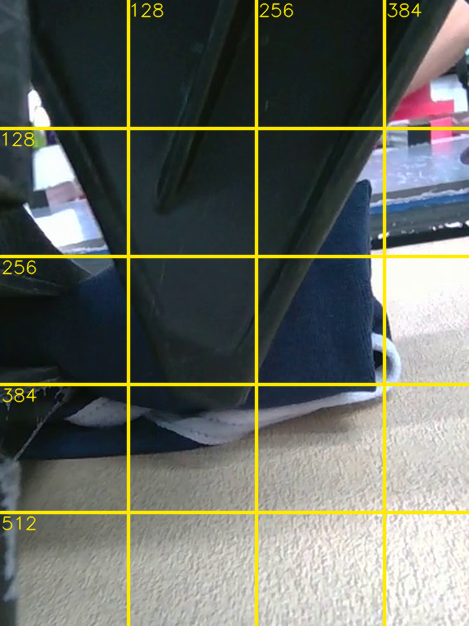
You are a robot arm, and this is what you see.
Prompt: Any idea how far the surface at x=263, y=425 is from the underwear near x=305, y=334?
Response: ~0.9 inches

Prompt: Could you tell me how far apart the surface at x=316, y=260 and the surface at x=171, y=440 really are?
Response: ~1.8 inches

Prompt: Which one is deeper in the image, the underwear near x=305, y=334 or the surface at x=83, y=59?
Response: the underwear near x=305, y=334

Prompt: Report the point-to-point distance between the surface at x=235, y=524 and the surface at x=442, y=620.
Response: ~1.4 inches

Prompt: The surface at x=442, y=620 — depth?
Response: ~2.6 inches

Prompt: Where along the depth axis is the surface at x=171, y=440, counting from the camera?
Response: ~4.4 inches

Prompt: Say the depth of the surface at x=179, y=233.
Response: ~3.4 inches

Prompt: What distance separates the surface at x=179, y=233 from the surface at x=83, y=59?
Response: ~1.1 inches

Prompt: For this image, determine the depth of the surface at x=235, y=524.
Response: ~3.5 inches

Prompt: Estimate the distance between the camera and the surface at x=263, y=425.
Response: ~4.4 inches

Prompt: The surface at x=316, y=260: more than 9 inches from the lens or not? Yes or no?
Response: no

